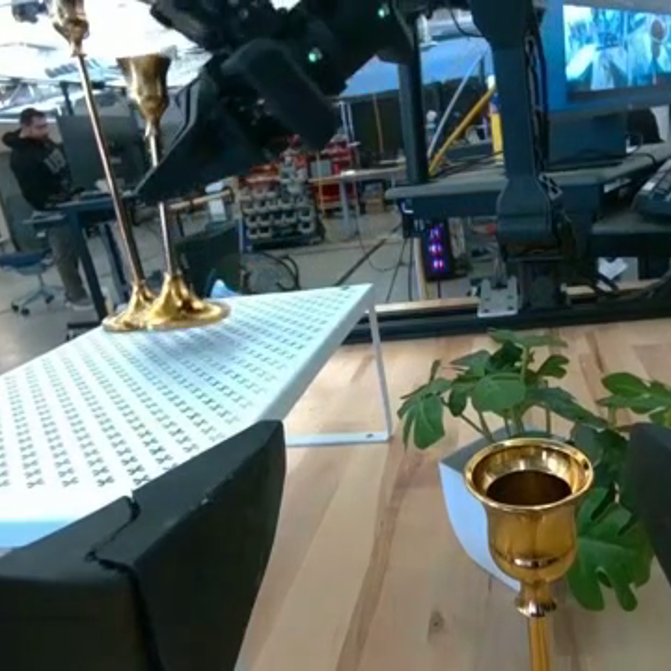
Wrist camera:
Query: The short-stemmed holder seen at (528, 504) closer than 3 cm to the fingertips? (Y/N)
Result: N
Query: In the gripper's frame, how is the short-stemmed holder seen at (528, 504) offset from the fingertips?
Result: right 2.3 cm; down 4.2 cm; forward 4.2 cm
